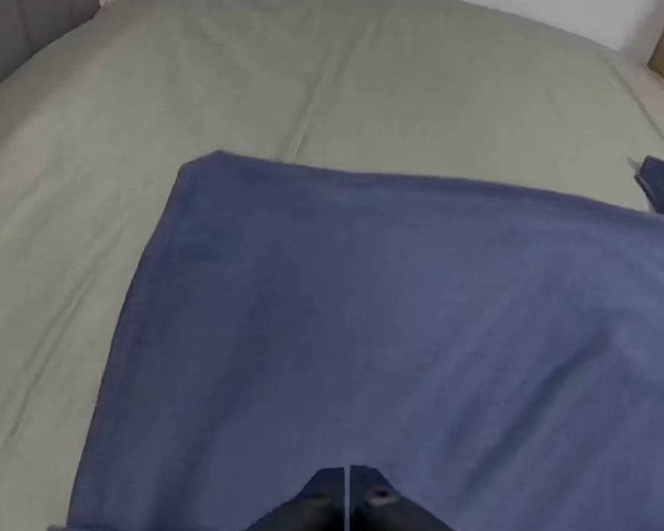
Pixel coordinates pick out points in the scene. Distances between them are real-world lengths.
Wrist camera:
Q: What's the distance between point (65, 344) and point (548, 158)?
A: 43.9 cm.
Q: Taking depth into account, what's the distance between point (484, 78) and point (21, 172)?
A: 54.5 cm.
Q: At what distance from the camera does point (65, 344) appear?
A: 20.1 cm.
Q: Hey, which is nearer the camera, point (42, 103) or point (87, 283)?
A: Point (87, 283).
